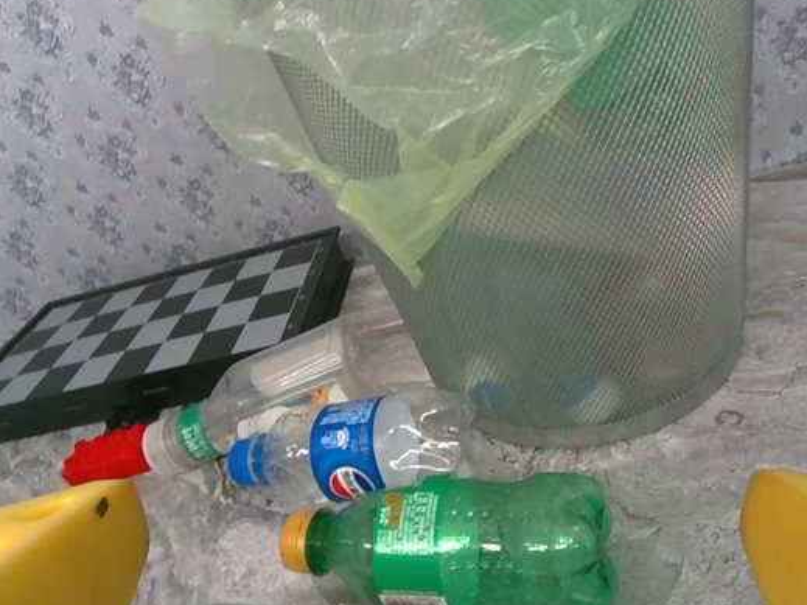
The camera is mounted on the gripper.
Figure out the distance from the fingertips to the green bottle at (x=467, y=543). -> 0.179 metres.
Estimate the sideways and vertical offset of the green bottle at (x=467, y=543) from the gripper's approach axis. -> Right by 0.012 metres and down by 0.139 metres.
